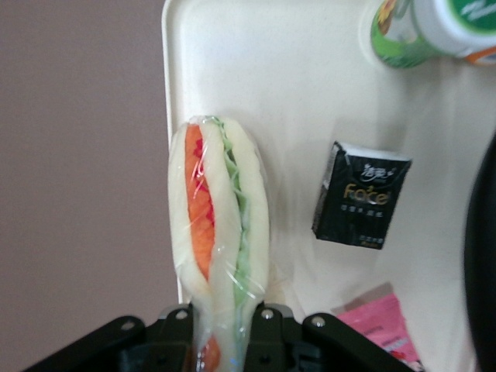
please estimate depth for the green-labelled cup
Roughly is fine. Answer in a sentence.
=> The range from the camera to the green-labelled cup is 146 mm.
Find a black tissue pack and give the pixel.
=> [359, 195]
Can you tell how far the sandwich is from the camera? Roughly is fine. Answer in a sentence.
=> The sandwich has a depth from the camera of 131 mm.
